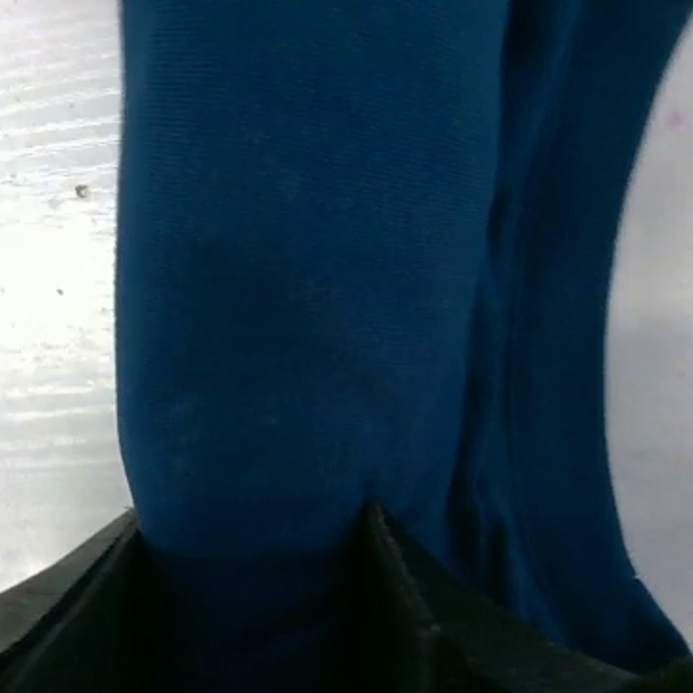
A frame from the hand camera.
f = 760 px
- fingertip-to-navy cloth at (x=375, y=167) lateral offset: Right: 1.9 cm.
- the navy cloth at (x=375, y=167) forward separation from the gripper tips along the gripper's pointing direction: 3.0 cm.
